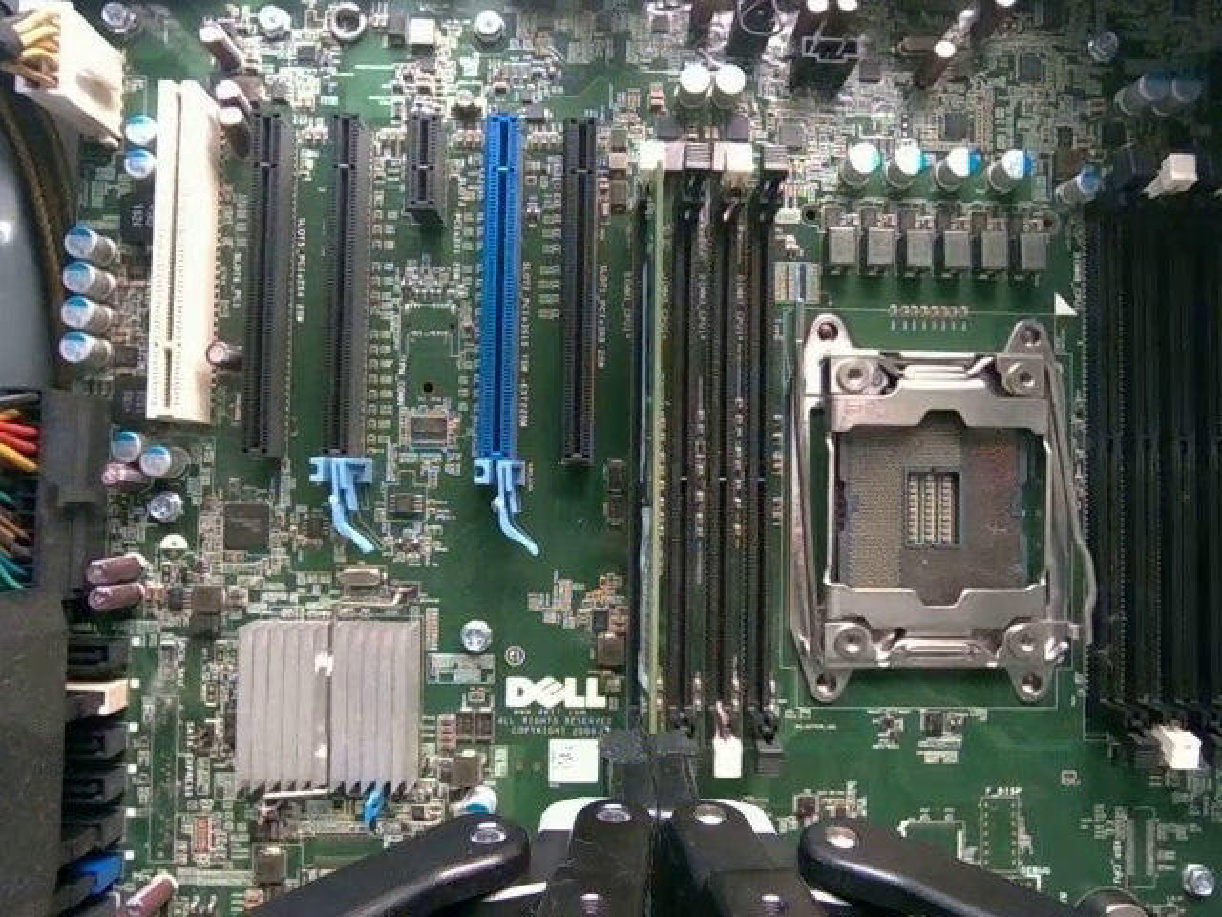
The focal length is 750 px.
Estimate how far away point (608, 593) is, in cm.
20.3
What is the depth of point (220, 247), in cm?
20.3
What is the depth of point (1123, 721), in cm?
19.2
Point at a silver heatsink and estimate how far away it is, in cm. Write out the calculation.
Pixel: (329, 692)
Endpoints: (237, 705), (419, 705)
Size in pixels = 419 − 237 = 182 px
Actual size ≈ 4.5 cm
Depth = focal length × actual size ÷ size in pixels = 750 × 4.5 ÷ 182 = 18.5 cm
